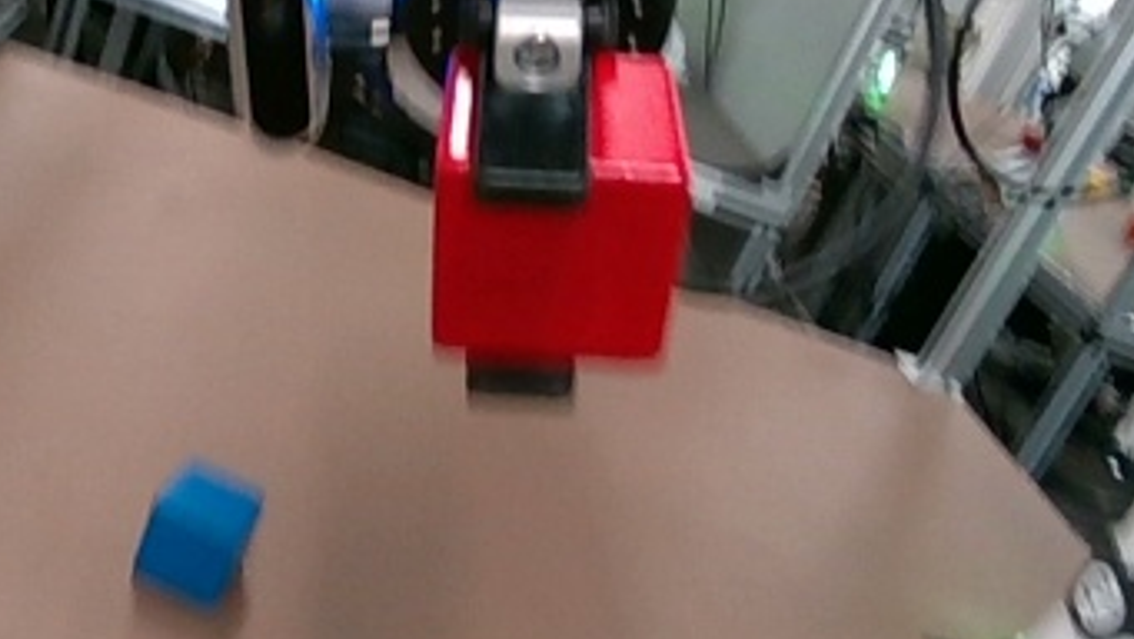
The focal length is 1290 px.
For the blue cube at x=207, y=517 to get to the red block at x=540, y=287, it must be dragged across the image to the right.
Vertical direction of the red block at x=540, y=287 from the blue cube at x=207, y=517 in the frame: up
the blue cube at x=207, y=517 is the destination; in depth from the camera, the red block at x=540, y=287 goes farther
